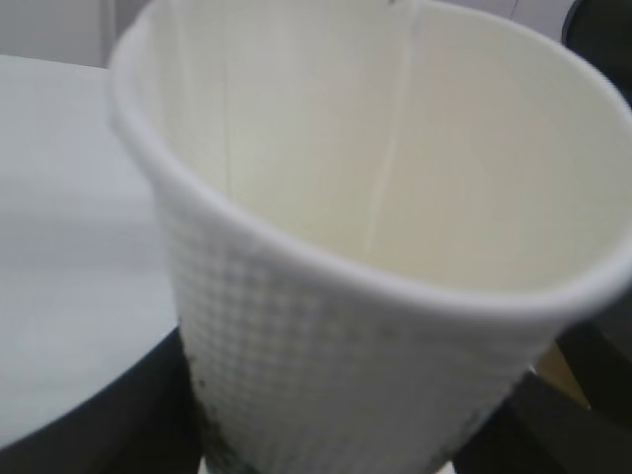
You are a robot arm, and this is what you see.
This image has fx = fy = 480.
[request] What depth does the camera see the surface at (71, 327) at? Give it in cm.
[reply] 23.1cm.
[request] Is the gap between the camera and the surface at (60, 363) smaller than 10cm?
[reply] Nope.
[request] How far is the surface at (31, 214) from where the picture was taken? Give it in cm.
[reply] 28.7cm.
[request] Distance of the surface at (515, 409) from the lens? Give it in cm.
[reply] 6.8cm.
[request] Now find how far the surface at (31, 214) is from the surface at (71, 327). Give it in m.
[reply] 0.093m.
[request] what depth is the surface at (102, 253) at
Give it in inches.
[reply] 10.9in.
